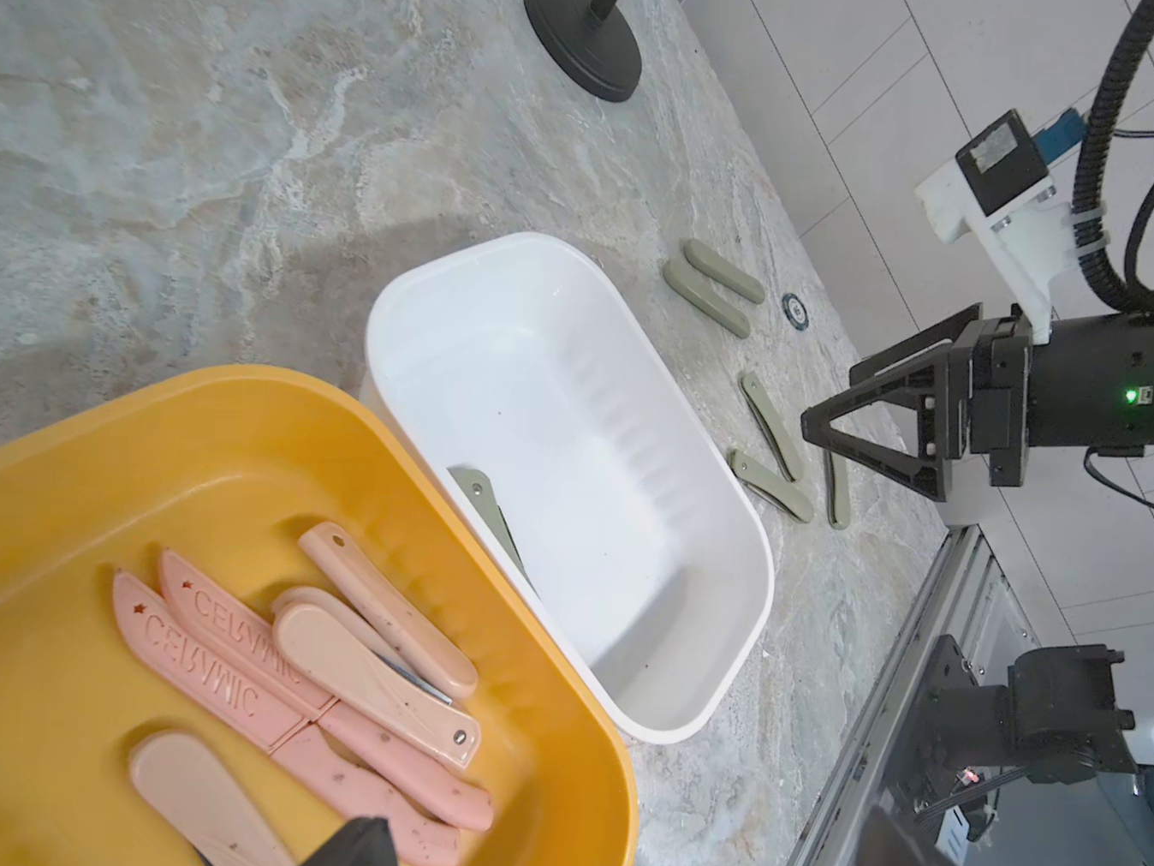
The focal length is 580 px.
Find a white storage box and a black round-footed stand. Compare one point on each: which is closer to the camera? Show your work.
White storage box: at (519, 379), depth ≈ 34.6 cm
Black round-footed stand: at (581, 28), depth ≈ 47.3 cm
Depths: 34.6 < 47.3
Closer to the camera: white storage box
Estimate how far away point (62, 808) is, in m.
0.185
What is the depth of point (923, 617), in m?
0.567
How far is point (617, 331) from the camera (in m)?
0.340
